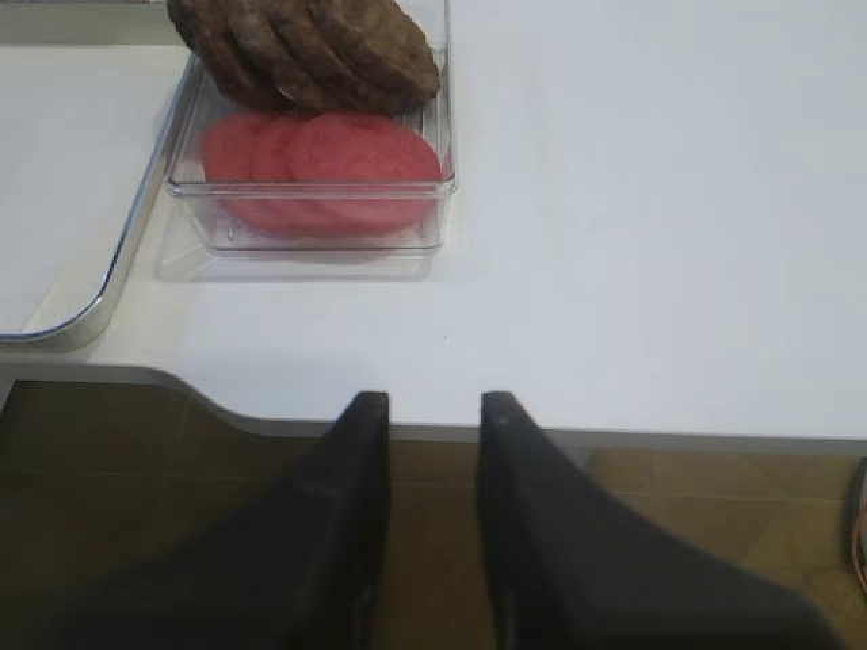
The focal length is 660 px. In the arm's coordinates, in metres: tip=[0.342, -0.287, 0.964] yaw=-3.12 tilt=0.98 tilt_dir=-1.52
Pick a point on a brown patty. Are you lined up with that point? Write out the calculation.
Brown patty: at (374, 37)
Spot straight below the gripper: (454, 599)
Error right in the image ≈ -0.037 m
Error up in the image ≈ 0.275 m
Image right, in the arm's axes = (cos(yaw), sin(yaw)) = (cos(-3.12), sin(-3.12)) = (-1.000, -0.022)
Image up, in the arm's axes = (-sin(yaw), cos(yaw)) = (0.022, -1.000)
Move = error right × image right + error up × image up = -0.037 × (-1.000, -0.022) + 0.275 × (0.022, -1.000) = (0.043, -0.274) m
Target = tip + move = (0.342, -0.287) + (0.043, -0.274) = (0.385, -0.561) m
Distance to move = √(0.043² + (-0.274)²) = 0.277 m
Lined up (within 0.02 m)? 0.277 ≥ 0.02, so no
